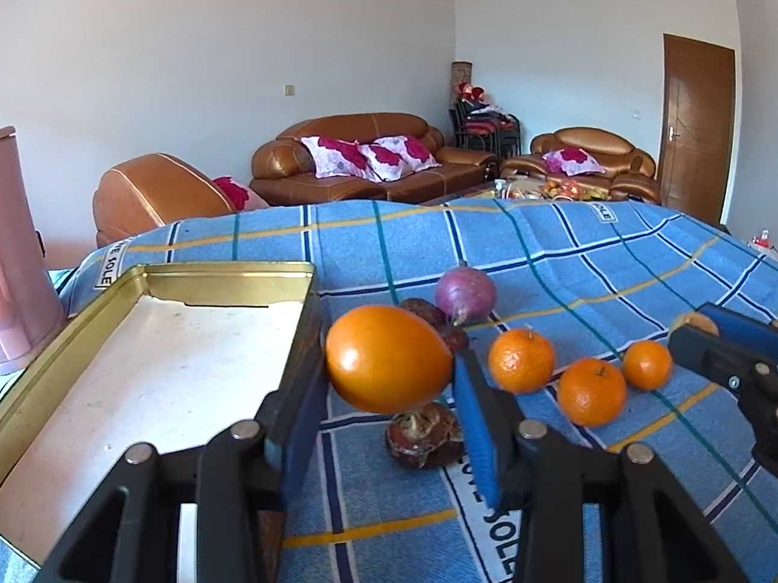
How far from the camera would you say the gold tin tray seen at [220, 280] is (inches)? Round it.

12 in

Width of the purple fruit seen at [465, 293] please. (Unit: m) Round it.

0.05 m

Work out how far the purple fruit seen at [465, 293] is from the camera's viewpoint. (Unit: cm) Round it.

29 cm

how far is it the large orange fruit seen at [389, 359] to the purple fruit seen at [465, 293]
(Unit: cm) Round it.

20 cm

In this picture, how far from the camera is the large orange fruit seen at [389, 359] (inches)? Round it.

4 in

